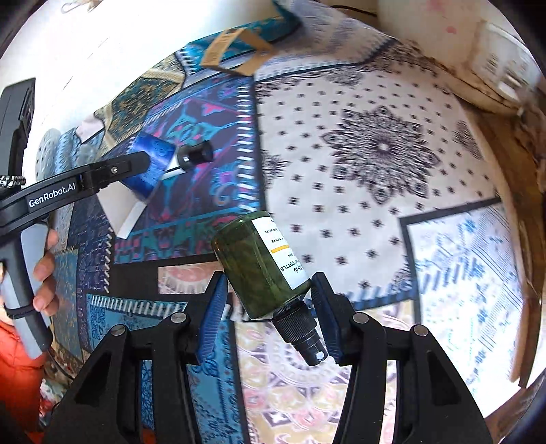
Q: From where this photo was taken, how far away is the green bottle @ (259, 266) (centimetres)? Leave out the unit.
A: 10.5
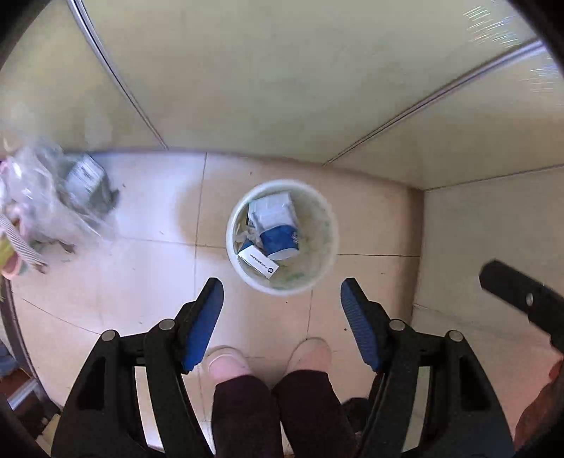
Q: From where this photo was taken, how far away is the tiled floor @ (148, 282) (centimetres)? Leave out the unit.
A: 44.3
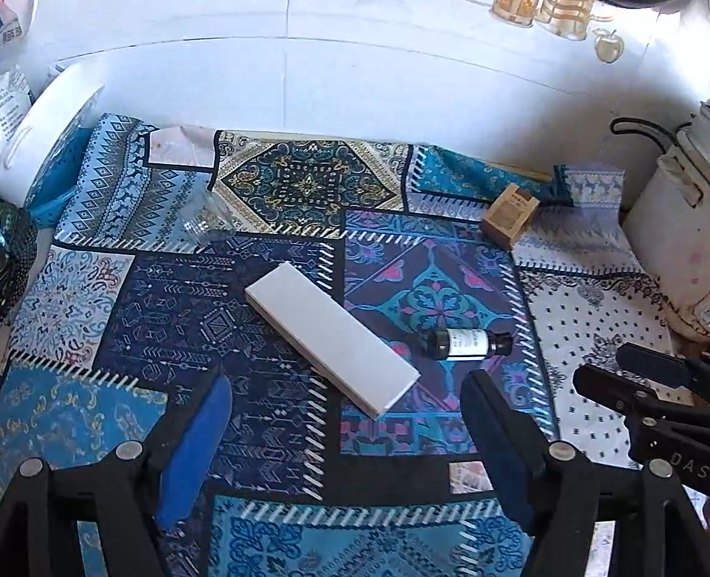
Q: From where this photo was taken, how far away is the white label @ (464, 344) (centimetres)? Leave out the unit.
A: 29.5
